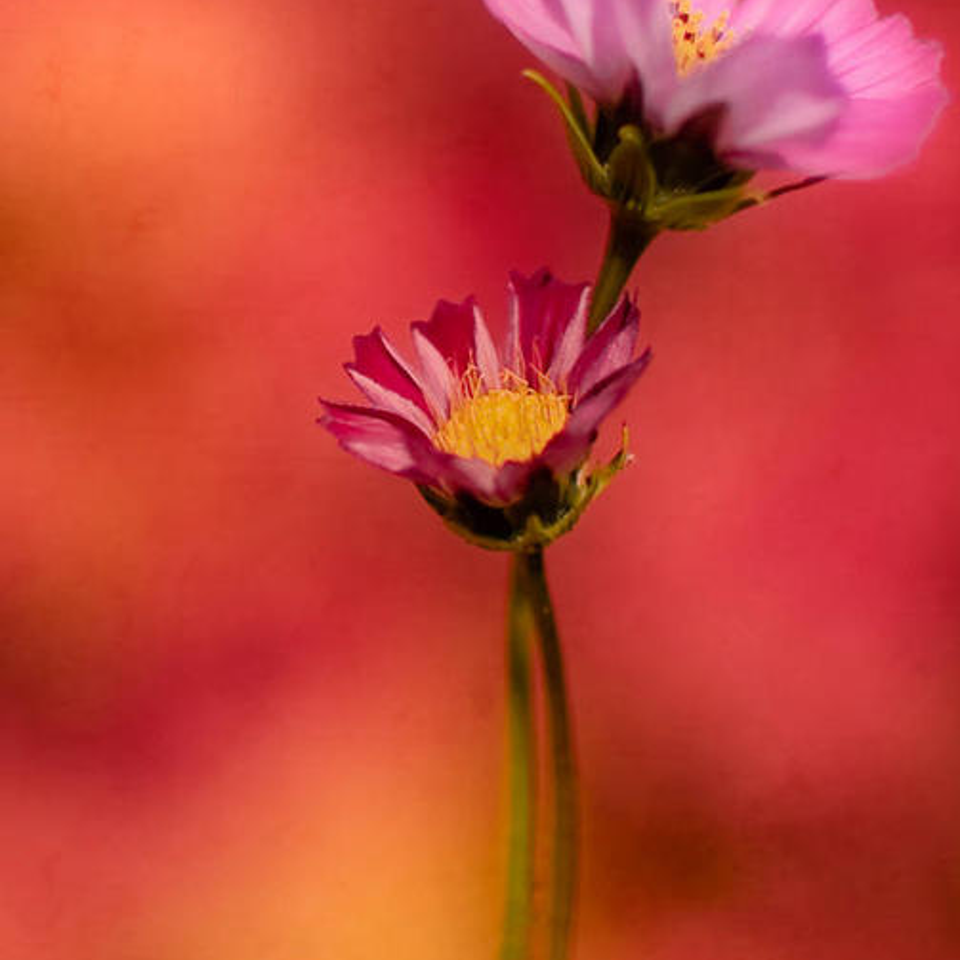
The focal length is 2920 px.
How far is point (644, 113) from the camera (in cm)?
37.7
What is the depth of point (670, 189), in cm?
38.1
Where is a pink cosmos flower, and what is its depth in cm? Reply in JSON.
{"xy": [707, 39], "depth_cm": 40.9}
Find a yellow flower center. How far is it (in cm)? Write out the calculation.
Position in the image: (500, 418)
Opposite edges: (436, 432), (569, 405)
Size in the image = √((569 - 436)² + (432 - 405)²) = 136 px
Real size ≈ 1.8 cm
Depth = focal length · real size / size in the image = 2920 · 1.8 / 136 = 38.6 cm
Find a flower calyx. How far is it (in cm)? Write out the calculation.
Position in the image: (651, 165)
Opposite edges: (525, 77), (751, 207)
Size in the image = √((751 - 525)² + (207 - 77)²) = 261 px
Real size ≈ 3.4 cm
Depth = focal length · real size / size in the image = 2920 · 3.4 / 261 = 38.0 cm
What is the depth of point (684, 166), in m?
0.381
